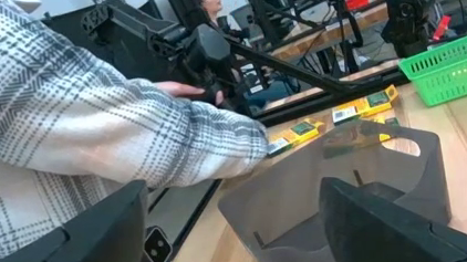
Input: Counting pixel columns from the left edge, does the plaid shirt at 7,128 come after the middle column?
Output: no
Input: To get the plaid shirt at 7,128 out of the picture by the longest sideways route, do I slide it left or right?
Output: right
